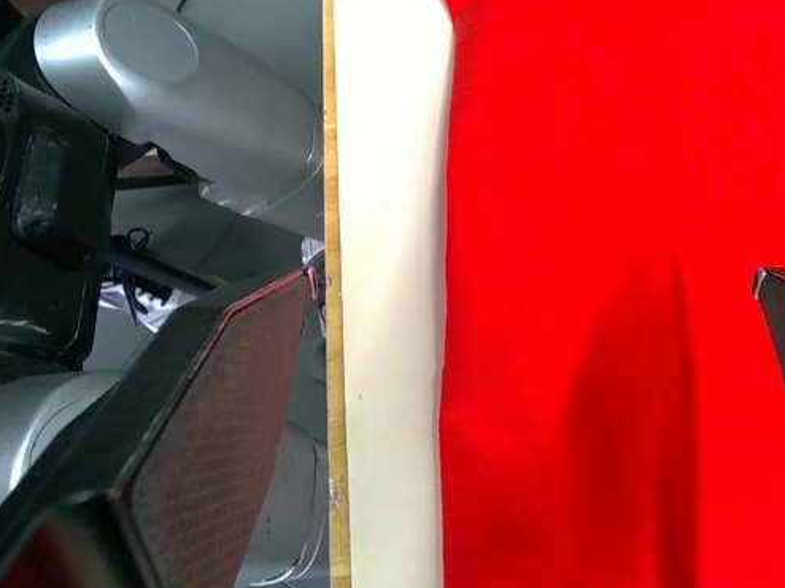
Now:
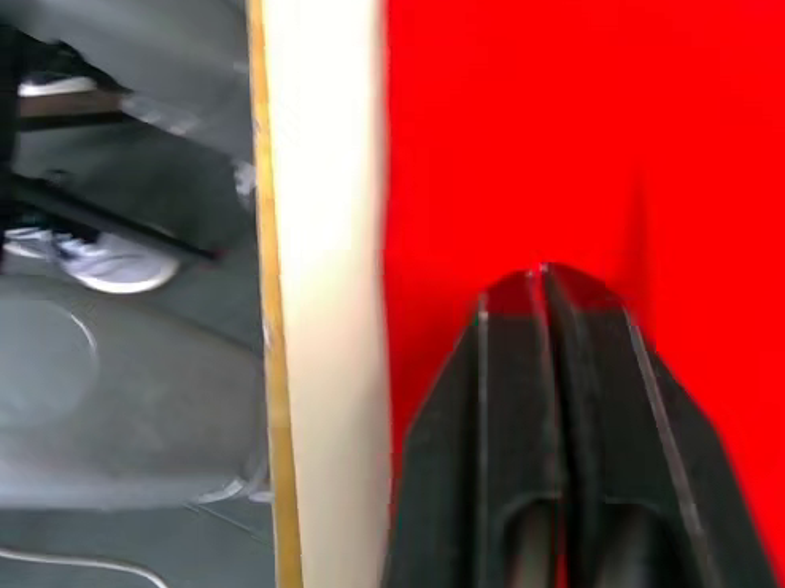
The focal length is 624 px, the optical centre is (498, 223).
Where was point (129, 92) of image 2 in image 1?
[206, 182]
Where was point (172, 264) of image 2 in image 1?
hidden
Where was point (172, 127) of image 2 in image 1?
[245, 211]
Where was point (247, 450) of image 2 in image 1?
[303, 538]
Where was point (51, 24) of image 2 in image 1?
[143, 128]
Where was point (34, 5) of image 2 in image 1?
[129, 113]
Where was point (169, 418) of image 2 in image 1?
hidden
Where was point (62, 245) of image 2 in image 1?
[139, 299]
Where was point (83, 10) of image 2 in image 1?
[171, 115]
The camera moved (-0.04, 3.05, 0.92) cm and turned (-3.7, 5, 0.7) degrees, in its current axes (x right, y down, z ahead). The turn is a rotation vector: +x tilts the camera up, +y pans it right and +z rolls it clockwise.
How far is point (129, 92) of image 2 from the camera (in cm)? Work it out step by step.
Match in image 1: (206, 182)
Lens distortion: small
With the camera's turn undone = (206, 182) rotated by (3.7, -5, -0.7) degrees = (134, 143)
Disparity in y = 143 - 92 = 51 px
Pixels from centre = 143 - 223 = -80 px
Depth = (focal length * move down - pixels from centre * move ahead) / disparity = (624 * 3.05 - (-80) * 0.92) / 51 = (1903.2 - (-73.6)) / 51 = 1976.8 / 51 = 38.8 cm
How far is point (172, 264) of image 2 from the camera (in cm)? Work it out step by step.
Match in image 1: hidden, so can't triangulate
Depth by eye ~ 81.0 cm
